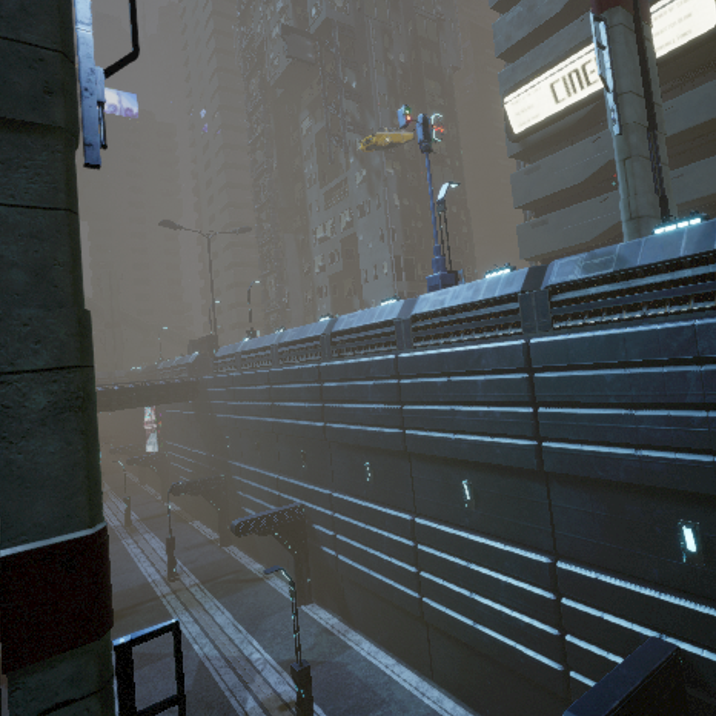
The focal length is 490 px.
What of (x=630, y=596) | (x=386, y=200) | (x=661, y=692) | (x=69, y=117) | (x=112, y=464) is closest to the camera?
(x=69, y=117)

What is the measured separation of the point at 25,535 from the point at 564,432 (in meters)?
11.4

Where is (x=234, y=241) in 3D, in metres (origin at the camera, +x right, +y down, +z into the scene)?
(-18.25, -17.51, 73.50)

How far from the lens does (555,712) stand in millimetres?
13981

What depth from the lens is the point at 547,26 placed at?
2481cm

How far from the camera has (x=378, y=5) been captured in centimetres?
4283

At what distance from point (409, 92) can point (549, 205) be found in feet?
86.7

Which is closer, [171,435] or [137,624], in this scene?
[137,624]

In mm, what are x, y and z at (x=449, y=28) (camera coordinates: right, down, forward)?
(9769, -35068, 49673)

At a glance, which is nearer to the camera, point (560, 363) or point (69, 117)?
point (69, 117)

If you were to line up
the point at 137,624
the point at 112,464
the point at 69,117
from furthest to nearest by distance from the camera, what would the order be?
the point at 112,464
the point at 137,624
the point at 69,117

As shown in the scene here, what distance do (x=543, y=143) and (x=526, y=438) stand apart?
62.4 feet

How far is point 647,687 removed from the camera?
9.95 metres

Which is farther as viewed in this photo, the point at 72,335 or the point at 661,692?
the point at 661,692

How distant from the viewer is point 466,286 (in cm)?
1642

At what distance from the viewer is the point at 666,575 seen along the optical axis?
11.0 m

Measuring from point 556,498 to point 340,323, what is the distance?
12769 mm

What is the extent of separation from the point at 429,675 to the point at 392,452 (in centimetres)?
804

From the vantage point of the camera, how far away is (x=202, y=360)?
44640 mm

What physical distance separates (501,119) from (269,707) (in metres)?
80.3

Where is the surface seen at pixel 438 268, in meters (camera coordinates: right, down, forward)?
(3.07, -3.42, 18.15)

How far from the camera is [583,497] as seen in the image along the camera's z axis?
12.6 metres

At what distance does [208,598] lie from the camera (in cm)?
2787
